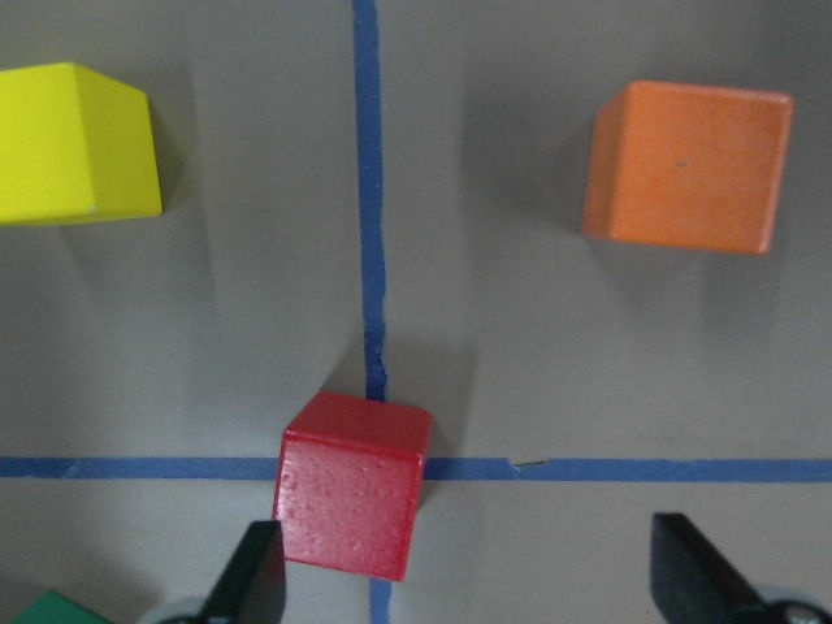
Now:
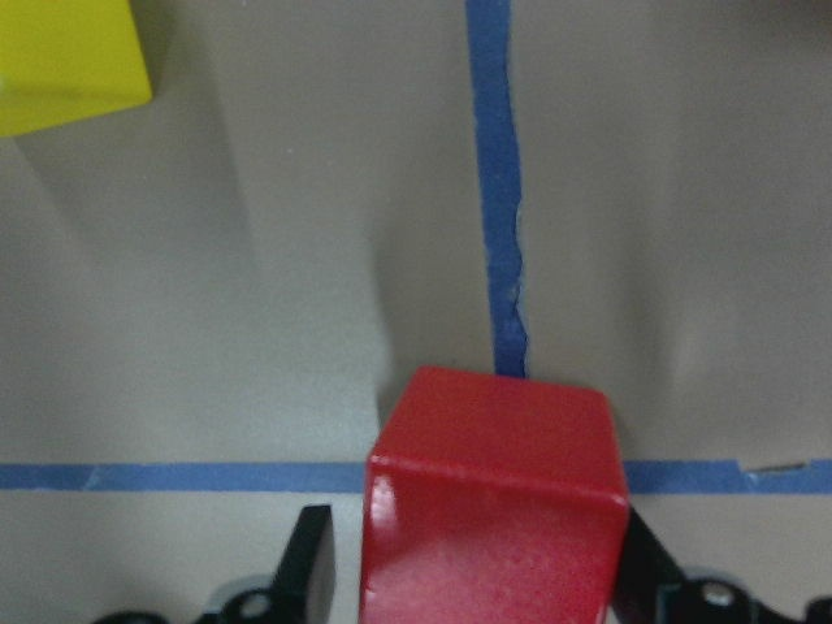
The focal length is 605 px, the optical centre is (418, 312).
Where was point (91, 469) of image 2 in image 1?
[72, 462]
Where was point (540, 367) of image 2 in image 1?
[393, 395]
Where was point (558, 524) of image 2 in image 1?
[387, 470]
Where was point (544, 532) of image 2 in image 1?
[379, 475]
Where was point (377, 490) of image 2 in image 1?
[287, 450]
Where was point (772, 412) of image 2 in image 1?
[526, 427]
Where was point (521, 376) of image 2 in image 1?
[382, 400]
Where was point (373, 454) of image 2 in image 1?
[287, 430]
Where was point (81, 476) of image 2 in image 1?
[62, 467]
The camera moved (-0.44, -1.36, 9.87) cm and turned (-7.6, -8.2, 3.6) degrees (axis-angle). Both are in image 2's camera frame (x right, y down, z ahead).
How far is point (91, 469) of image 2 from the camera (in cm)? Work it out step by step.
Match in image 1: (72, 462)
Lens distortion: small
With the camera's turn undone = (72, 462) rotated by (7.6, 8.2, -3.6) degrees = (192, 389)
Shift in x = 192 − 91 = 101 px
Pixels from centre = 192 − 418 = -226 px
Depth = (focal length × move right − pixels from centre × move ahead) ÷ shift = (605 × (-0.44) − (-226) × 9.87) ÷ 101 = (-266.2 − (-2230.62)) ÷ 101 = 1964.42 ÷ 101 = 19.4 cm
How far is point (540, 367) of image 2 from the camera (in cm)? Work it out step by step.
Match in image 1: (393, 395)
Lens distortion: small
With the camera's turn undone = (393, 395) rotated by (7.6, 8.2, -3.6) degrees = (482, 313)
Shift in x = 482 − 540 = -58 px
Pixels from centre = 482 − 418 = 64 px
Depth = (focal length × move right − pixels from centre × move ahead) ÷ shift = (605 × (-0.44) − 64 × 9.87) ÷ (-58) = (-266.2 − 631.68) ÷ (-58) = -897.88 ÷ (-58) = 15.5 cm
